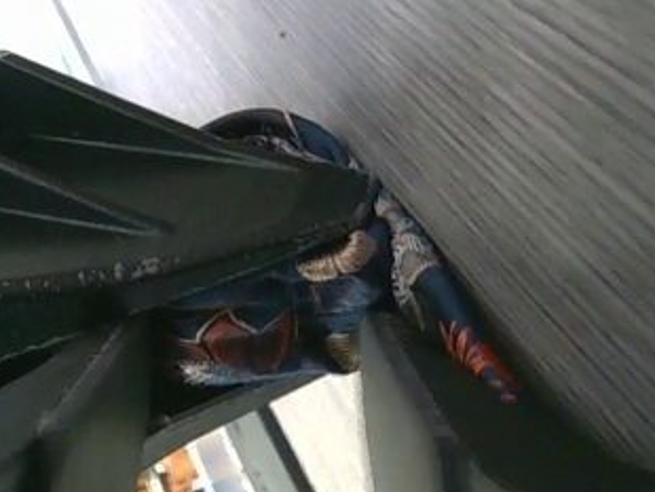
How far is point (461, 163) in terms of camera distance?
0.384 feet

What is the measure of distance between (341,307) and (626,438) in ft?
0.165

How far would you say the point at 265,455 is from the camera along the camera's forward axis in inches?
15.25

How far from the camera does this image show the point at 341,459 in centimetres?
7.9

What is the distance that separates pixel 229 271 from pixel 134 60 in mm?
269

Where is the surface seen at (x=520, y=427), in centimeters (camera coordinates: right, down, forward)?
(2.2, 2.1, 9.8)

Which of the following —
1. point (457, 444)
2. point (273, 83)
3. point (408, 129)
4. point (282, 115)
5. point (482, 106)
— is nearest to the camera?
point (457, 444)

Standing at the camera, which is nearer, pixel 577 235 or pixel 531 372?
pixel 577 235

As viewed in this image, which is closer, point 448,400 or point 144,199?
point 448,400

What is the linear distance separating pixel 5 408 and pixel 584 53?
7.2cm

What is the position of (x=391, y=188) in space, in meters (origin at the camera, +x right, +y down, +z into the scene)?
(0.011, -0.010, 0.144)

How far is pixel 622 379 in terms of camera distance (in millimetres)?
100

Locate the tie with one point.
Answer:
[286,294]

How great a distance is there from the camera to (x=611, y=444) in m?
0.107

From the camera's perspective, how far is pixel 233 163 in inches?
5.59

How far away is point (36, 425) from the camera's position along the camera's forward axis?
8.4 centimetres

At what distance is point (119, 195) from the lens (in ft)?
0.466

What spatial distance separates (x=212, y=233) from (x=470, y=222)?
40mm
